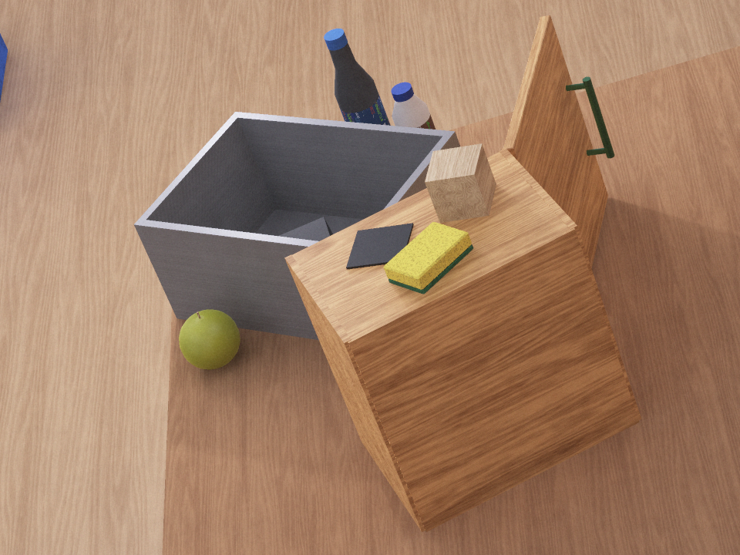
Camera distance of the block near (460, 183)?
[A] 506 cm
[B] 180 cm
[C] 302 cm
[C]
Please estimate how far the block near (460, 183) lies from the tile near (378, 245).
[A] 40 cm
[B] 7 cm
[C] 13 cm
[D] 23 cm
[C]
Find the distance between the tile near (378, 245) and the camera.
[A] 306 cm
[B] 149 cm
[A]
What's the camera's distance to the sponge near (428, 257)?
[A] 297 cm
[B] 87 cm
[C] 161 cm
[A]
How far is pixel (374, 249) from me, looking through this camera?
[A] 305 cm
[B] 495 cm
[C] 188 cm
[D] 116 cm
[A]
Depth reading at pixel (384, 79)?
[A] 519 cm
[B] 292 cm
[A]
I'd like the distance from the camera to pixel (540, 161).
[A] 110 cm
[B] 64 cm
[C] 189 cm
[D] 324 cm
[D]
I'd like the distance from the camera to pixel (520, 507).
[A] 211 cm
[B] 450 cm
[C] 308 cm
[C]
